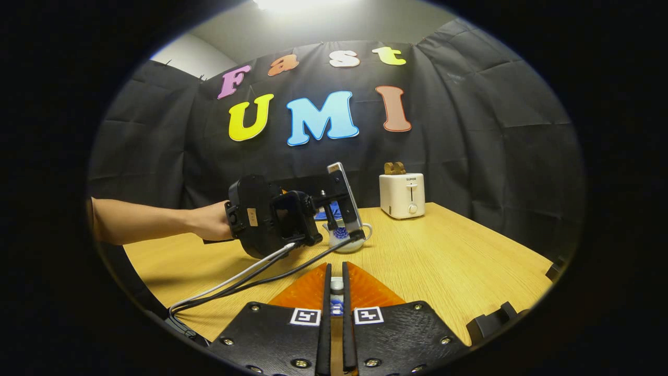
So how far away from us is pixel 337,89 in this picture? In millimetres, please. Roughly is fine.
728
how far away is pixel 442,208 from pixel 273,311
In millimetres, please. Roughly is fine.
690
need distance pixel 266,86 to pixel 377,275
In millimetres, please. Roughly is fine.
1137
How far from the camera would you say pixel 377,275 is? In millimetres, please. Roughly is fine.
237
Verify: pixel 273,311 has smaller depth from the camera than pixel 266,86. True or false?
True.
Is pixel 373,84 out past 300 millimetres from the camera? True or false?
True.
